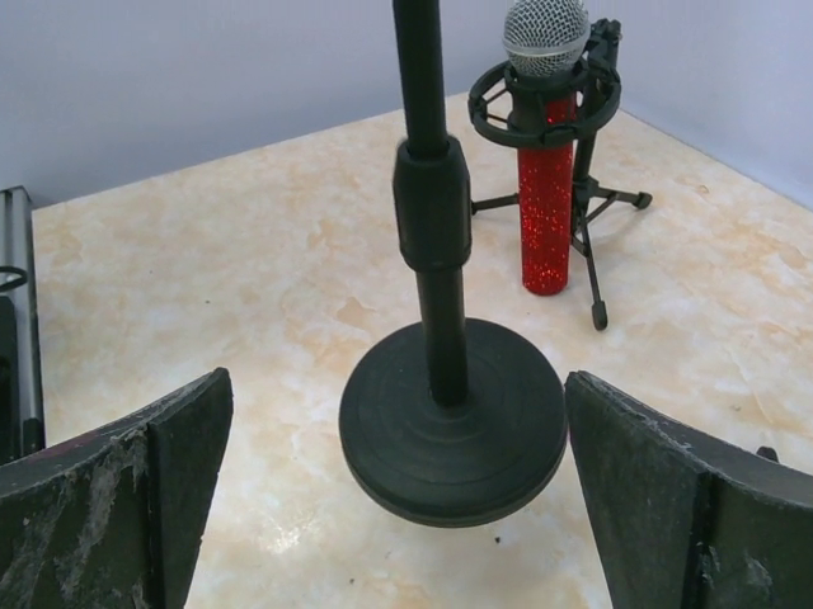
In the left-right direction, the tripod stand at (593, 79) is displaced from the claw by 11.8 cm right.
The remaining forward travel before the fingers are even with the tripod stand at (593, 79) is 25.2 cm.
